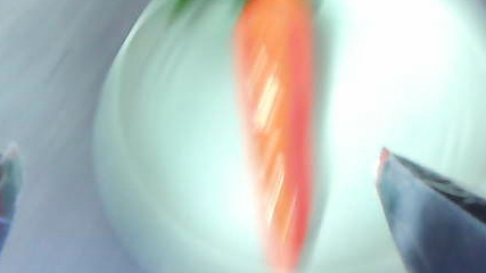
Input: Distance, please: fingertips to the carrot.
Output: About 116 mm.
